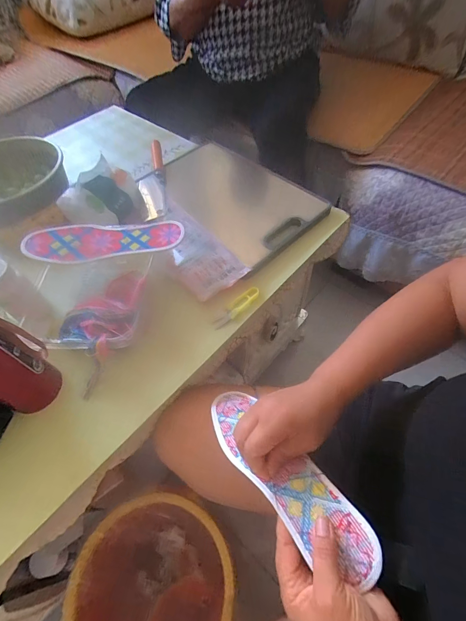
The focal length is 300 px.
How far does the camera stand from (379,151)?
2.738ft

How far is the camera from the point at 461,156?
0.775 meters

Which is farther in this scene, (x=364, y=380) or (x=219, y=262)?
(x=219, y=262)

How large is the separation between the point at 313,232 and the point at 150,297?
0.323 metres

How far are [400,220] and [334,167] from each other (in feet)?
0.777

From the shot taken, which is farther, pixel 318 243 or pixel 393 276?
pixel 393 276

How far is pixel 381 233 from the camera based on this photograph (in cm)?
82.2

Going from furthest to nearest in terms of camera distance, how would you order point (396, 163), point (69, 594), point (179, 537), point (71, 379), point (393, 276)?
1. point (393, 276)
2. point (396, 163)
3. point (179, 537)
4. point (69, 594)
5. point (71, 379)

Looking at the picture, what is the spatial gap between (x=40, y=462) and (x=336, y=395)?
1.195 ft

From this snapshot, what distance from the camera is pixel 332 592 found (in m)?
0.237

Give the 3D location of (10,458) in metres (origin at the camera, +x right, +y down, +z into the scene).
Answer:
(-0.273, 0.181, 0.369)

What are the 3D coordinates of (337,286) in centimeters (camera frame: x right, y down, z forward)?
(40.9, -9.2, 117.3)

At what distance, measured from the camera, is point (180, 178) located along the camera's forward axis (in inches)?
39.03

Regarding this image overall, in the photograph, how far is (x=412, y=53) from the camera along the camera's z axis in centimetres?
123.7

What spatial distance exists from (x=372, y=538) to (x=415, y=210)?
0.732m

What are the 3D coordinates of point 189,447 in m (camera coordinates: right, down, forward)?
(-0.057, 0.179, 0.395)

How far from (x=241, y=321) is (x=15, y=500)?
349 millimetres

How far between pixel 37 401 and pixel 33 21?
1.785 m

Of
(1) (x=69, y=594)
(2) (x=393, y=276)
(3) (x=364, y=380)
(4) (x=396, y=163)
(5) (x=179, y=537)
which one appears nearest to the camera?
(3) (x=364, y=380)

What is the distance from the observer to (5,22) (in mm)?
1282

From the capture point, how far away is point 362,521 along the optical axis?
28.2 cm

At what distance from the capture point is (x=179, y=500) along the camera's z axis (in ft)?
1.722

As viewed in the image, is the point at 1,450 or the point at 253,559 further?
the point at 253,559
